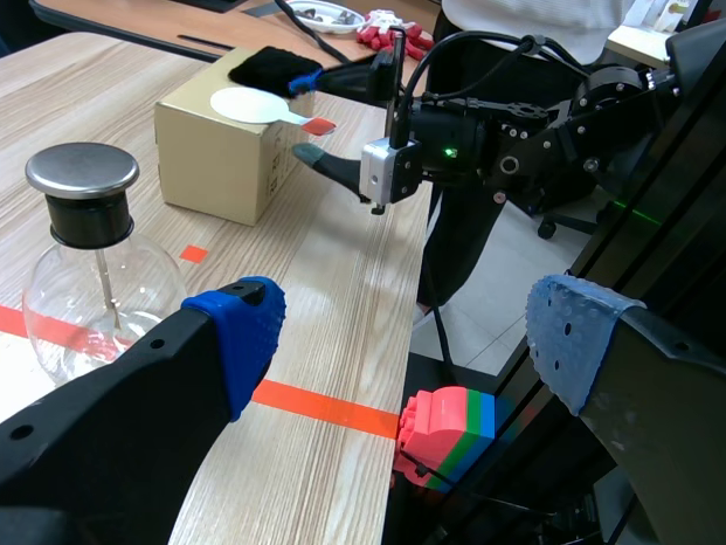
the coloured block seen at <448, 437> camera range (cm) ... 29.0
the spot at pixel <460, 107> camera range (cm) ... 36.7
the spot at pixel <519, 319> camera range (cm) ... 151.9
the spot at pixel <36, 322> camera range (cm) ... 25.9
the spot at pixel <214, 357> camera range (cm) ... 10.0
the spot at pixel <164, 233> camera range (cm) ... 43.0
